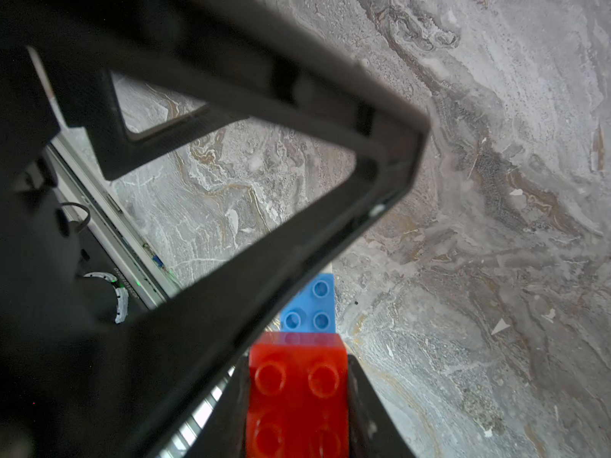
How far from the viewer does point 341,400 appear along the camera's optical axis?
0.076m

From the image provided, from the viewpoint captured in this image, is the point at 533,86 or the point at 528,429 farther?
the point at 533,86

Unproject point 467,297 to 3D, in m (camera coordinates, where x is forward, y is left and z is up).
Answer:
(0.271, -0.169, -0.066)

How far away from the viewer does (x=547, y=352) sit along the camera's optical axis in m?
0.261

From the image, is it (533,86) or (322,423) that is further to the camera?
(533,86)

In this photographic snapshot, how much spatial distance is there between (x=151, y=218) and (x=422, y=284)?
1.041 ft

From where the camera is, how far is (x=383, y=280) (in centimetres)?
27.8

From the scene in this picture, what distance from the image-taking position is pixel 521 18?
0.307 m

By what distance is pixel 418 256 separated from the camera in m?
0.279

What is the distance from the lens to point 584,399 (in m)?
0.254

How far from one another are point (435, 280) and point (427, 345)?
6.2cm

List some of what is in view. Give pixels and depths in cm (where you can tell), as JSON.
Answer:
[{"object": "light blue studded plastic brick", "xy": [310, 305]}, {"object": "red studded plastic brick", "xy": [297, 400], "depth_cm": 7.7}]

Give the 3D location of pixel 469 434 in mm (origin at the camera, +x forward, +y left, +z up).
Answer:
(256, -160, -187)

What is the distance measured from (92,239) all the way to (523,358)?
19.18 inches

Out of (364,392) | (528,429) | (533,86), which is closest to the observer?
(364,392)

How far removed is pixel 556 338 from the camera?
26.2 cm

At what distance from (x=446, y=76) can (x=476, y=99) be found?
0.139 feet

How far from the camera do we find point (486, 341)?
0.870 ft
